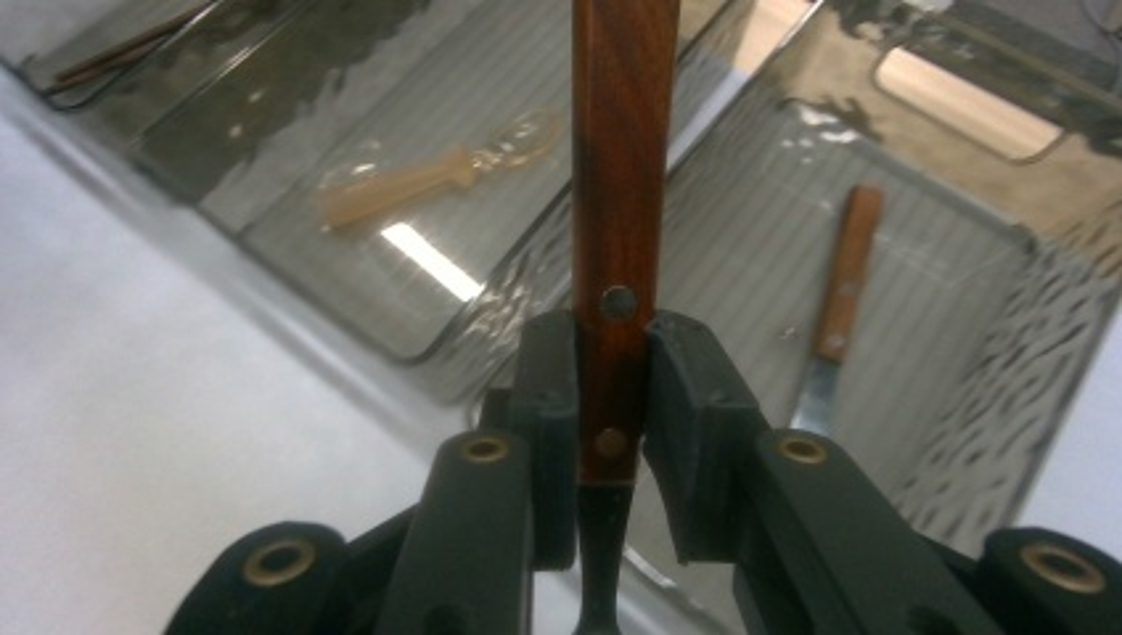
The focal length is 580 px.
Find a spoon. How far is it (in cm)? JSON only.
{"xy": [525, 138], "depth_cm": 31.3}
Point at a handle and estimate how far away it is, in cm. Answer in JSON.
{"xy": [369, 197], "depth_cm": 28.8}
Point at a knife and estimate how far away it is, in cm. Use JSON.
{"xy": [866, 197], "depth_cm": 28.7}
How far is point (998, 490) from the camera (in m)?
0.19
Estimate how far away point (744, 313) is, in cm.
28.0
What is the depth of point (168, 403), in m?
0.27
